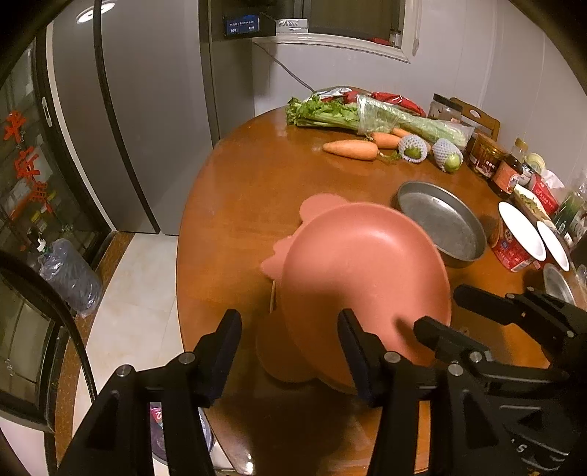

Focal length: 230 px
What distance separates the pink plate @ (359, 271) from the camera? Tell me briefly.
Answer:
About 18.2 centimetres.
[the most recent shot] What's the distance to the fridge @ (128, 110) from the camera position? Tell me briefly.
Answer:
About 58.2 centimetres.
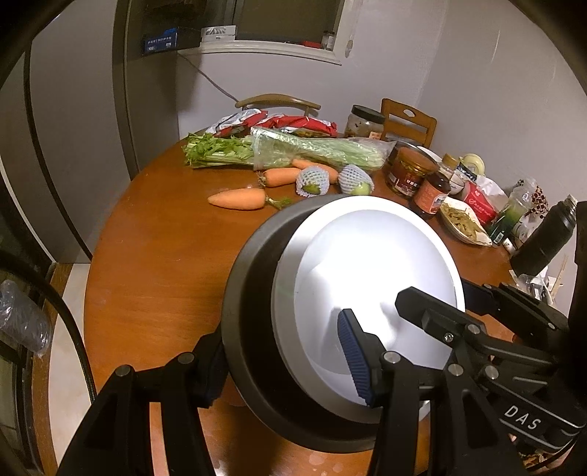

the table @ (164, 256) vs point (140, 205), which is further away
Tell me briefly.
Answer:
It's point (140, 205).
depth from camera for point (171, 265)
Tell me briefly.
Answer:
I'd say 25.5 centimetres.
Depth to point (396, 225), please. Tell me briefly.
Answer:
Estimated at 11.4 centimetres.
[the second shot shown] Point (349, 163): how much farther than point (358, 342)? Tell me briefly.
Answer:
30.9 centimetres behind.
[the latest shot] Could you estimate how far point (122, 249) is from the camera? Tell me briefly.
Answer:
Roughly 25.3 centimetres.
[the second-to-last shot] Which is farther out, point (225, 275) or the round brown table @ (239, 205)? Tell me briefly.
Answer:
Farther: the round brown table @ (239, 205)
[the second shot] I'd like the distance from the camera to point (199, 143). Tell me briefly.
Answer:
The depth is 34.1 centimetres.
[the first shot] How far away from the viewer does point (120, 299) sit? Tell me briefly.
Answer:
It's about 93.5 centimetres away.
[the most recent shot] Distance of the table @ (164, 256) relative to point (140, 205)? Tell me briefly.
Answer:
Around 13.0 centimetres.
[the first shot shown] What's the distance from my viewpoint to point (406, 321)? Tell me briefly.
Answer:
Maybe 15.5 centimetres.
